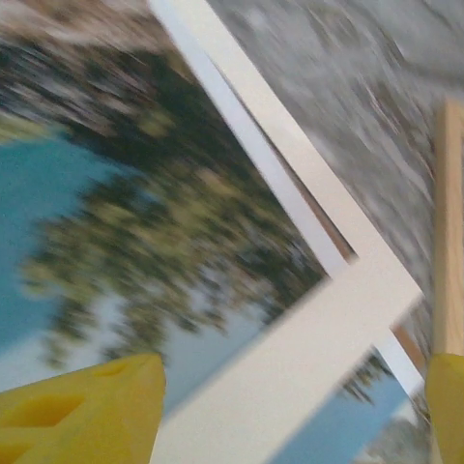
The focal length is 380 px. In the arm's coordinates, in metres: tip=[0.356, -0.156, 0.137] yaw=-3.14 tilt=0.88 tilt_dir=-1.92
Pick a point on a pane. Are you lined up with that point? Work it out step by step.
Pane: at (133, 234)
Spot straight below the gripper: (207, 376)
Gap right in the image ~ -0.045 m
Gap up in the image ~ 0.071 m
Image right, in the arm's axes = (cos(yaw), sin(yaw)) = (cos(-3.14), sin(-3.14)) = (-1.000, -0.002)
Image up, in the arm's axes = (-sin(yaw), cos(yaw)) = (0.002, -1.000)
Move = gap right * image right + gap up * image up = -0.045 * (-1.000, -0.002) + 0.071 * (0.002, -1.000) = (0.045, -0.071) m
New position = tip + move = (0.356, -0.156) + (0.045, -0.071) = (0.401, -0.227) m
Distance to move = sqrt(0.045**2 + (-0.071)**2) = 0.084 m
Lined up (within 0.02 m)? 0.084 >= 0.02, so no
